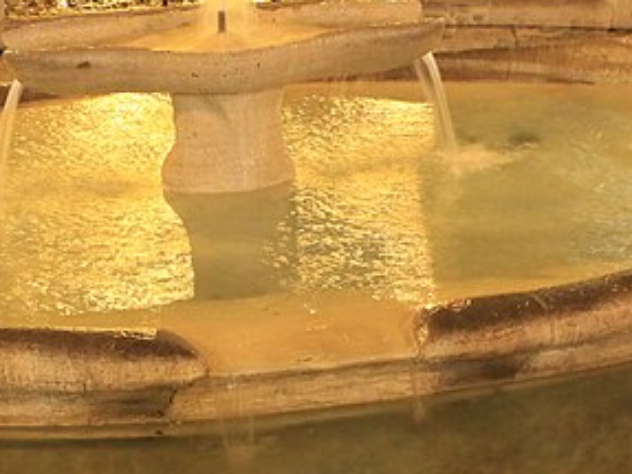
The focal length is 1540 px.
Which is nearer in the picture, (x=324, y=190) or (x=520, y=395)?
(x=520, y=395)

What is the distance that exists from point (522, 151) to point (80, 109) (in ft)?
9.40

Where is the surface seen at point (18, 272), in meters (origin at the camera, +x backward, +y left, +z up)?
(-6.29, 1.23, -0.14)

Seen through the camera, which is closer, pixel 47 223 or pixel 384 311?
pixel 384 311

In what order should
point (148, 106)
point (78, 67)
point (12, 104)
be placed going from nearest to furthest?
point (78, 67) < point (12, 104) < point (148, 106)

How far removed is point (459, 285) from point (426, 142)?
2.30 m

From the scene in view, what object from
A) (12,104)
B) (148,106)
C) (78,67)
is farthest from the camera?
(148,106)

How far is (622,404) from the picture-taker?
5.26m

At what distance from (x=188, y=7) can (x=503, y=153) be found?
1832mm

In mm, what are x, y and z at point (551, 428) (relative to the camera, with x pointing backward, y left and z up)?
(-5093, -774, -632)

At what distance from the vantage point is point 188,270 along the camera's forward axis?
6.35 m

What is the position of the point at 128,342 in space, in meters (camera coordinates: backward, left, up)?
(-4.90, 0.60, -0.34)

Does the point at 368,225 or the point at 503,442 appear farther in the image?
the point at 368,225

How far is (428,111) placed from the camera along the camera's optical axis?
8900mm

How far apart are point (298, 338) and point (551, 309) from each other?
862 mm

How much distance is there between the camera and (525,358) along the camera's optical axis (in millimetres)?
5205

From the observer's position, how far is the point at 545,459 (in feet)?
16.1

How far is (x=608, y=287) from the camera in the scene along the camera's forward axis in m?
5.36

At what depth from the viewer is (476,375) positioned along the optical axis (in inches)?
203

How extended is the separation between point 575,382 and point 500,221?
155 centimetres

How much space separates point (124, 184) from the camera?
7695 mm

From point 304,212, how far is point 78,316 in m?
1.59

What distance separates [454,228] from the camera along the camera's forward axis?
22.1 ft
